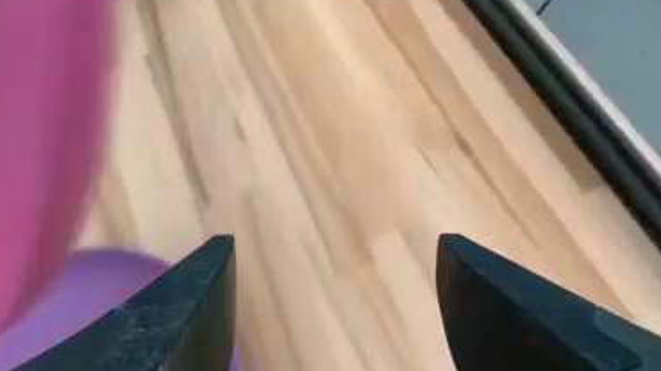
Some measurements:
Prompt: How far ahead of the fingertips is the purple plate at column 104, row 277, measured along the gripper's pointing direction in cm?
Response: approx. 22 cm

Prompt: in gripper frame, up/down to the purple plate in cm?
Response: down 15 cm

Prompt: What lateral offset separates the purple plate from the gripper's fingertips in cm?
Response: left 13 cm

